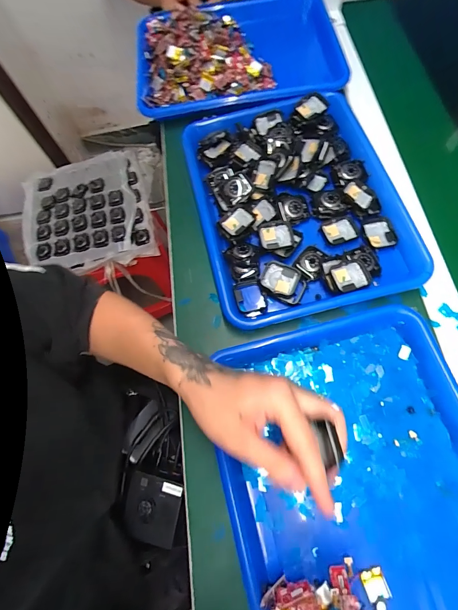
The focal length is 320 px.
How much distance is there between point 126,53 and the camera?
3.577 feet

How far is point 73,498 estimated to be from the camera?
0.336 metres

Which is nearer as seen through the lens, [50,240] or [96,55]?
[50,240]

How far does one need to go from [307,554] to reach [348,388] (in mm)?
161

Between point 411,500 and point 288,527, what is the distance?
0.123 meters

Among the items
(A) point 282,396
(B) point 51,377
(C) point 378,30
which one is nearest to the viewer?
(A) point 282,396

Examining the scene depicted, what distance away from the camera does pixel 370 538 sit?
0.992ft

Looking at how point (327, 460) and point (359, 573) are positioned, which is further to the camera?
point (359, 573)

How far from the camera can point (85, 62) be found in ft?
3.872

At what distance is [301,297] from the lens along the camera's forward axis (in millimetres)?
390

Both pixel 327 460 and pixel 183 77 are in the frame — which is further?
pixel 183 77

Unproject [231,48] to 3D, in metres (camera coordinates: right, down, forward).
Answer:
(0.004, -0.416, 0.521)

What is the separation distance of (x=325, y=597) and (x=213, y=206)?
44.6cm

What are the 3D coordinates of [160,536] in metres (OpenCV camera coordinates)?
(-0.084, 0.282, 0.391)

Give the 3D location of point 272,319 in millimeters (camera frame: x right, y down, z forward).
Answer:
(49, 17, 366)

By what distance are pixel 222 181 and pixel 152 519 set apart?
446 mm

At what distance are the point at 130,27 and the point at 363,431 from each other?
1260 millimetres

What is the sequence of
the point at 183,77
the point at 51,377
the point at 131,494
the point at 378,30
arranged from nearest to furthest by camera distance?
the point at 51,377
the point at 131,494
the point at 183,77
the point at 378,30

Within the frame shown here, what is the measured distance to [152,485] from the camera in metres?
0.406

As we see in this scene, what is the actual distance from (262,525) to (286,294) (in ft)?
0.792

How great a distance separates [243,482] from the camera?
1.082ft

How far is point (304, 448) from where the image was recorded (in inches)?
8.97

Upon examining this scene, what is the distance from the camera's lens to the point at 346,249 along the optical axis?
0.401 meters
